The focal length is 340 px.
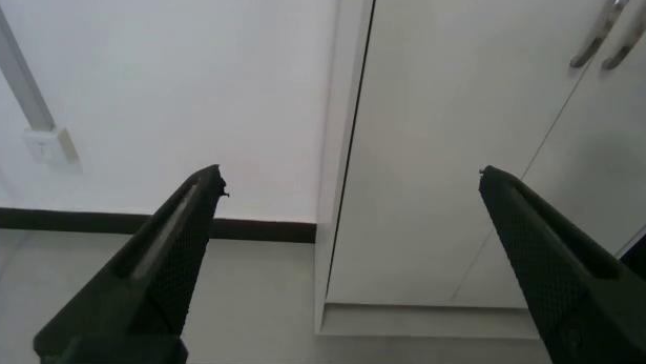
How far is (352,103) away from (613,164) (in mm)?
281

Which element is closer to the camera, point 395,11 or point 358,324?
point 395,11

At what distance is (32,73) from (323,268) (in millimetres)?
481

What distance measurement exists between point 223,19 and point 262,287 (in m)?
0.430

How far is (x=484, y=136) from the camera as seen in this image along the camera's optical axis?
31.9cm

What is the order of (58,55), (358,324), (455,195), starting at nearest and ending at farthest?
(455,195)
(58,55)
(358,324)

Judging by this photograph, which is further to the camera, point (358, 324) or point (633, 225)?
point (358, 324)

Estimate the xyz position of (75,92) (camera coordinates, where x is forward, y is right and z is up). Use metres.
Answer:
(0.491, -0.355, 0.128)

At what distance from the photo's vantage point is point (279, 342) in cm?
54.9

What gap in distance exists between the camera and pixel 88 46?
0.456 metres

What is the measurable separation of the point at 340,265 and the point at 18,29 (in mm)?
509

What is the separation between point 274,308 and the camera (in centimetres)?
58.5

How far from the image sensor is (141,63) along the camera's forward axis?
47.1 cm

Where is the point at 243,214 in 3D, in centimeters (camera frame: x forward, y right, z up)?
(63.4, -14.8, -5.9)

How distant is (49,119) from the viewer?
510 mm

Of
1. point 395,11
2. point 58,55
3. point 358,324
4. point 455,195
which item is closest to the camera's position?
point 395,11

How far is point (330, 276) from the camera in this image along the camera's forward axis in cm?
44.6

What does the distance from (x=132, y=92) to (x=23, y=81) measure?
0.454ft

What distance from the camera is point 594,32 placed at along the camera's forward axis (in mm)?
264

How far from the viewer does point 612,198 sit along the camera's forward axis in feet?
1.222

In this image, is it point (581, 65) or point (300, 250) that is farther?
point (300, 250)

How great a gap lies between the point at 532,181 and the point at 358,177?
183 millimetres

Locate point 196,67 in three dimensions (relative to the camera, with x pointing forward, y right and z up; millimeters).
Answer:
(477, -175, 158)
